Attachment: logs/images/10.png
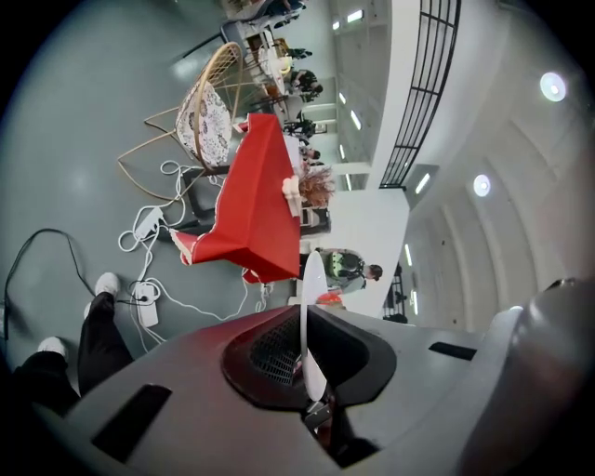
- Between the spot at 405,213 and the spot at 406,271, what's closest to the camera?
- The spot at 405,213, I think.
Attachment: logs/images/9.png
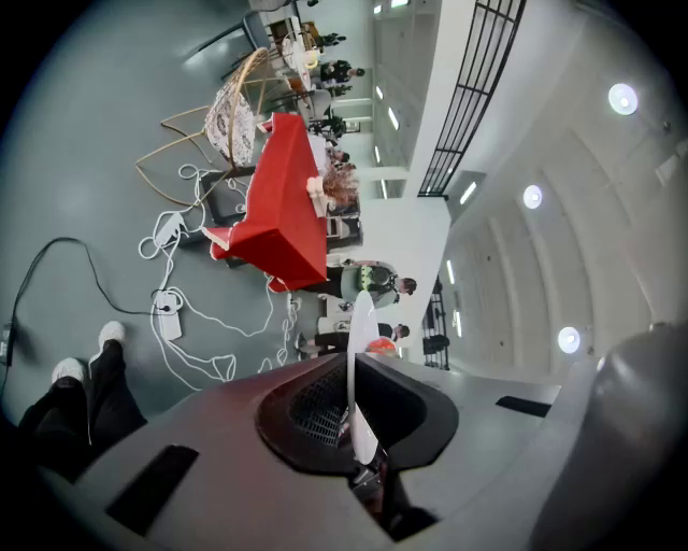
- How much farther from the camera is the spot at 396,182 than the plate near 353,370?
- 4.14 m more distance.
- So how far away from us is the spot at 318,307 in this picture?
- It's 3.43 m away.
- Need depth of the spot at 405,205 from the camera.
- Around 3.99 m.
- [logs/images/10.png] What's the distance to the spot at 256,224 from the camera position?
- Close to 0.39 m.
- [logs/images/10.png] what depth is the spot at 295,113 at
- Close to 1.84 m.
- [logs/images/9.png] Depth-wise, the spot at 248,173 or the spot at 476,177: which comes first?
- It's the spot at 248,173.
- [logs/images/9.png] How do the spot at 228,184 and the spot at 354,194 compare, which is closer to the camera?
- The closer one is the spot at 354,194.
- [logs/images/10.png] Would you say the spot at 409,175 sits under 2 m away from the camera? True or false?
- false
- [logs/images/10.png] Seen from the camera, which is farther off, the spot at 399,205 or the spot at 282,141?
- That's the spot at 399,205.
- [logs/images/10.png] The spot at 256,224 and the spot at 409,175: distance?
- 5.21 m
